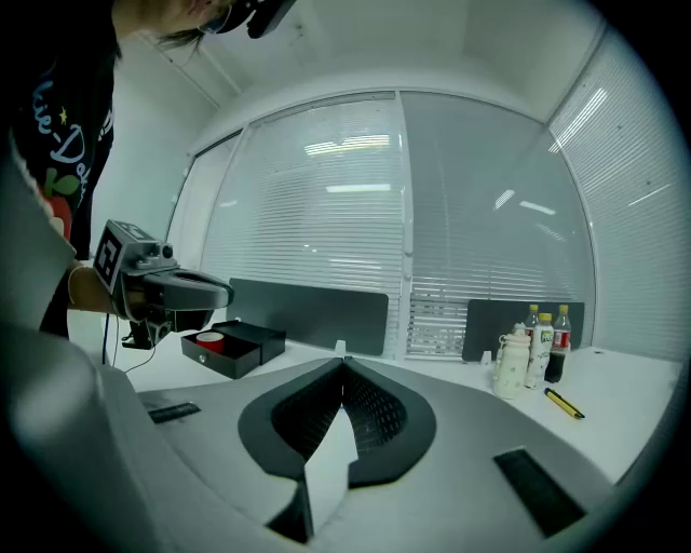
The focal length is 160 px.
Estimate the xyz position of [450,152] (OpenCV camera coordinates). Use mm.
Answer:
(516, -606, 607)

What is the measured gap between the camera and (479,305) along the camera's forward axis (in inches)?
19.45

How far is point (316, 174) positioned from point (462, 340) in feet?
3.317

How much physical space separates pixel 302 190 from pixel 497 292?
1.002 m

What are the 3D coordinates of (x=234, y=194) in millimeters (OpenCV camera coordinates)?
(-747, -544, 905)

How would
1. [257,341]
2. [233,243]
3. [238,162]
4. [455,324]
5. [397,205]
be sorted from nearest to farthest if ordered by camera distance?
[257,341], [455,324], [397,205], [233,243], [238,162]

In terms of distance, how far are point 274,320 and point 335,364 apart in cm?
66.0

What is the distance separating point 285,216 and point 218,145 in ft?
4.860

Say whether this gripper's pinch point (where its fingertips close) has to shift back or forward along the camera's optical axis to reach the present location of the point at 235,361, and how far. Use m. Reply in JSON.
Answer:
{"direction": "forward", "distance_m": 0.211}

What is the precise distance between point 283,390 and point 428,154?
3.130 feet

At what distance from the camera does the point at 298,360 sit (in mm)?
499

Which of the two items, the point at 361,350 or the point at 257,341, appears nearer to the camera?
the point at 257,341

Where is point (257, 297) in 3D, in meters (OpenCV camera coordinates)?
(-0.410, 0.101, 0.699)

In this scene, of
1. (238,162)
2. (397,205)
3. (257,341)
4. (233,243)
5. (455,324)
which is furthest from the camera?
(238,162)

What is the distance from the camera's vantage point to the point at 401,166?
0.663 meters

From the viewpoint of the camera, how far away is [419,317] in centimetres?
56.8

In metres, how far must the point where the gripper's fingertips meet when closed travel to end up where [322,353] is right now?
0.537

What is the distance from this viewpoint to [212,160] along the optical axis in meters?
1.137

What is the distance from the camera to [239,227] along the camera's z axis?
85.0 centimetres

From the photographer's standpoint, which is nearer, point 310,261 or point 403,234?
point 403,234

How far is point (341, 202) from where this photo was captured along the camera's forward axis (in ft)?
2.344

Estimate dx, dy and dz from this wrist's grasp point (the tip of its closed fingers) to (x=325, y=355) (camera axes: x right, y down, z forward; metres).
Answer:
(-0.068, 0.241, 0.454)

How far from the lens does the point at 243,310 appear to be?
71.2 centimetres

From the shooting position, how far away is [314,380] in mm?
77

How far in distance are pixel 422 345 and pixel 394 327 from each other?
0.126 metres

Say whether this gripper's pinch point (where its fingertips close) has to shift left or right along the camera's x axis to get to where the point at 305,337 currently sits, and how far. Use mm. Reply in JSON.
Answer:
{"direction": "left", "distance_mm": 161}
